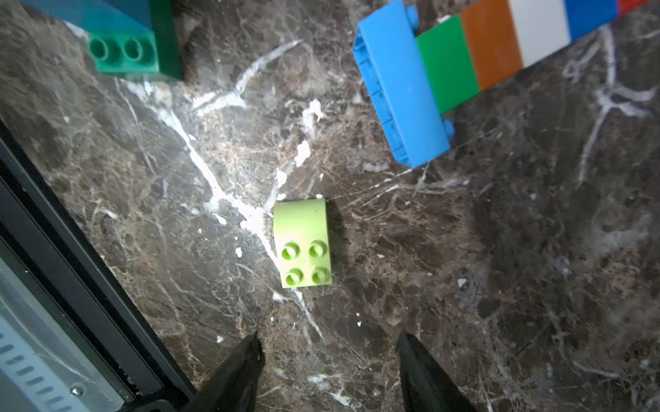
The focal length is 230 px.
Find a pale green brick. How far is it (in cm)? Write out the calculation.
Location: (303, 246)
Edge pixels: (297, 200), (305, 286)
Size in pixels = sqrt((305 - 297)**2 + (286 - 200)**2) = 86 px
Physical size ~ 5.0 cm
Depth = focal length * physical size / size in pixels = 230 * 5.0 / 86 = 13.4 cm
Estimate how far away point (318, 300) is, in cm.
17.0
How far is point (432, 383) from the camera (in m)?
0.067
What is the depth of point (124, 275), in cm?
16.6
